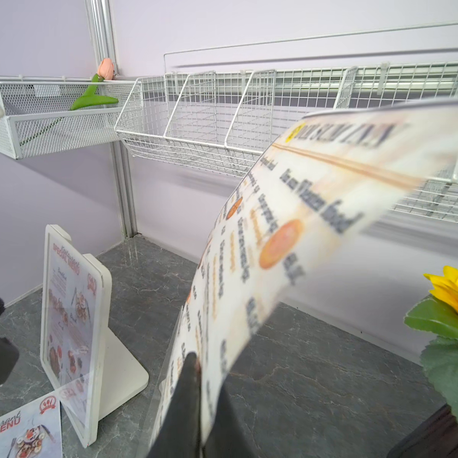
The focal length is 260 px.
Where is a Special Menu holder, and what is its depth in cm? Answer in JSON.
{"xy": [95, 373], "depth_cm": 28.2}
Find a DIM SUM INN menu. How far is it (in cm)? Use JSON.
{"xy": [349, 159], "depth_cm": 6.7}
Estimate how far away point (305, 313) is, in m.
0.499
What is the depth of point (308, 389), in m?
0.374
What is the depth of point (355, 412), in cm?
34.7
